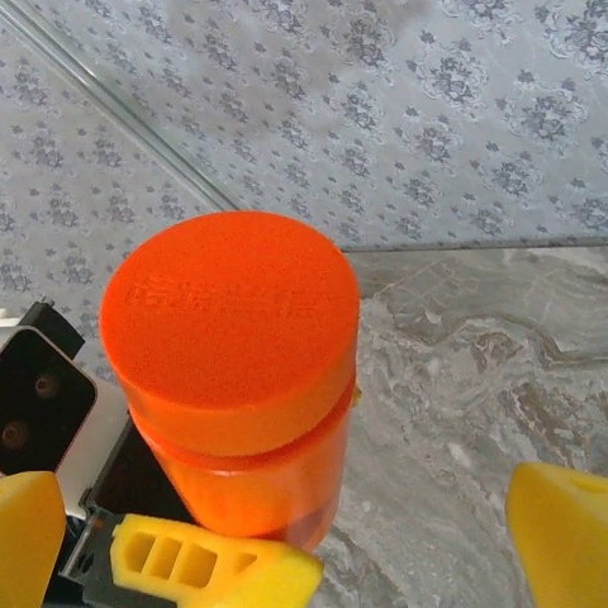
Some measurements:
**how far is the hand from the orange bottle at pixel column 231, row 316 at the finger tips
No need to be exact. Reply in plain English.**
Straight-line range from the fingertips to the orange bottle: 4 centimeters.

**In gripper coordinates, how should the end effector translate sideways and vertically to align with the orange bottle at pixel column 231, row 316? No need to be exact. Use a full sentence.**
Move the gripper 1 centimeter to the left and 3 centimeters up.

